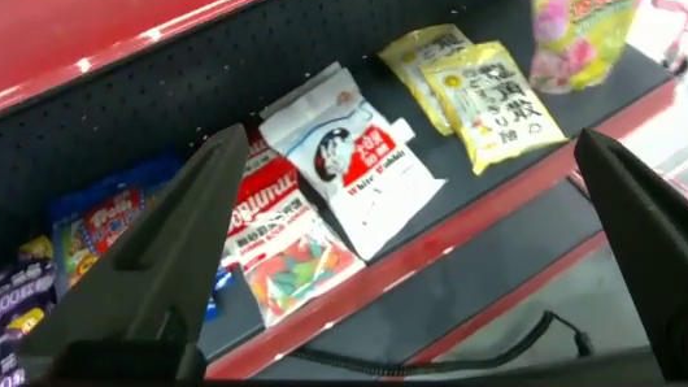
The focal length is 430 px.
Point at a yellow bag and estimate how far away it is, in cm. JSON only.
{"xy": [496, 113], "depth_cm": 57.1}
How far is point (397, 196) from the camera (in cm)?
52.7
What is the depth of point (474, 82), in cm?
60.5
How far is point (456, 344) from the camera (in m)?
0.88
